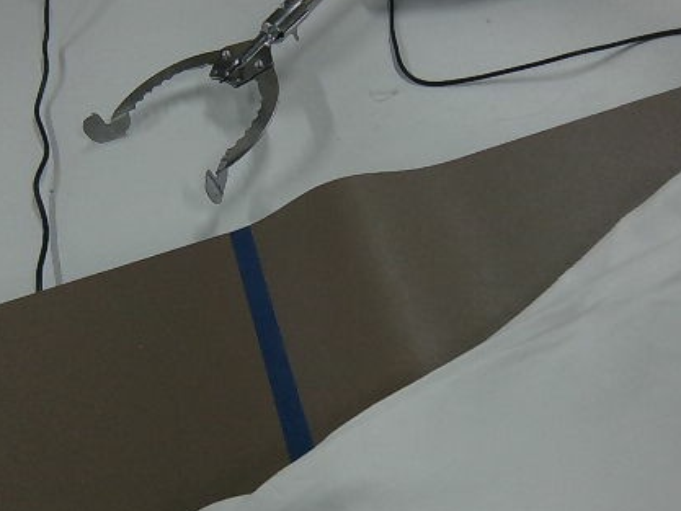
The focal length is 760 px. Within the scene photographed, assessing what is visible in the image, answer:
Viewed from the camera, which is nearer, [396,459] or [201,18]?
[396,459]

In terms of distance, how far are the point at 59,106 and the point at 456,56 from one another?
0.307 m

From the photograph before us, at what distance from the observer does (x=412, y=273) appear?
32.8cm

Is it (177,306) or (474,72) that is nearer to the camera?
(177,306)

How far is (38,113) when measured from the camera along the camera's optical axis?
59.7cm

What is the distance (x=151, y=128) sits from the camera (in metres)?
0.568

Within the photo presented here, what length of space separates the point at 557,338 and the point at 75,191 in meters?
0.372

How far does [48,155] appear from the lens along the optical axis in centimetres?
56.6

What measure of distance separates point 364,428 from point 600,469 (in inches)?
3.37

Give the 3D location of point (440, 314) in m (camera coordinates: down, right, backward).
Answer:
(0.024, 0.041, -0.314)

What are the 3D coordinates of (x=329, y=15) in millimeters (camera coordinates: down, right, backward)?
(-191, -9, -618)

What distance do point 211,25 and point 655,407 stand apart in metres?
0.486

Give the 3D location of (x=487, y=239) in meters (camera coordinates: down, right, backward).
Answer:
(-0.007, 0.064, -0.333)

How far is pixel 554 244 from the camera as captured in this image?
0.327 metres

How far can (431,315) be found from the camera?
1.030ft

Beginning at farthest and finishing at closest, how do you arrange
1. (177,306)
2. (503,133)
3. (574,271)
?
(503,133), (177,306), (574,271)

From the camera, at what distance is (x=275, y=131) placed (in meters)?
0.548

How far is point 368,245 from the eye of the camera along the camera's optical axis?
338 mm

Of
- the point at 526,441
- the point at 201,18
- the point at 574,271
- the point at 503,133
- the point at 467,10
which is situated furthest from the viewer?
the point at 201,18

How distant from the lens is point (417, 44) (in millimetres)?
582

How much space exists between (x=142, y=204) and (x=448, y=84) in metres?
0.231

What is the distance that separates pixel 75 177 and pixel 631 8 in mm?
422

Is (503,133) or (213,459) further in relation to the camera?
(503,133)
